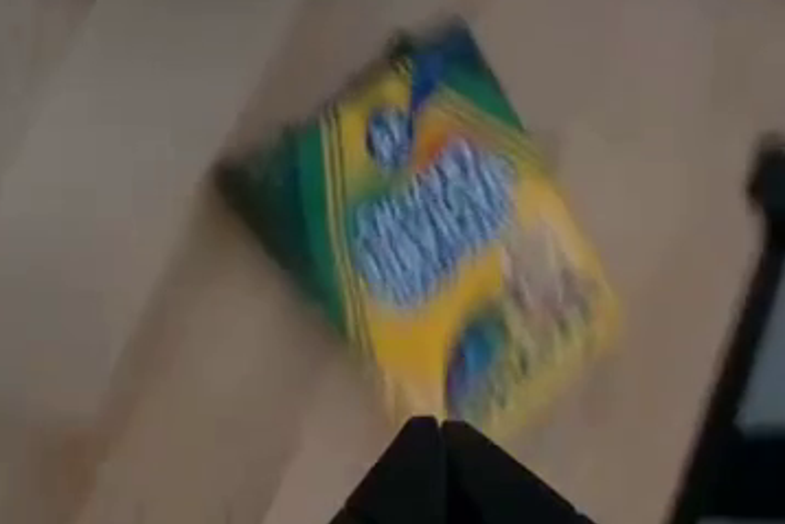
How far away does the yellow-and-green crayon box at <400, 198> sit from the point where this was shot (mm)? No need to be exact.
166 mm
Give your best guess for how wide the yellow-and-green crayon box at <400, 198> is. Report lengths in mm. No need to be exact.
92 mm
